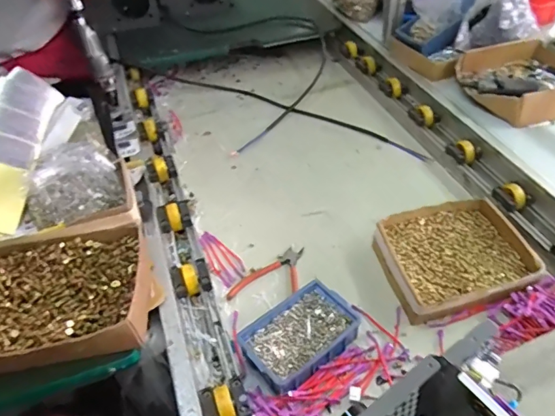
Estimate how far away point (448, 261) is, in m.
0.730
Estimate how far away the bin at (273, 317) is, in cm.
64.6
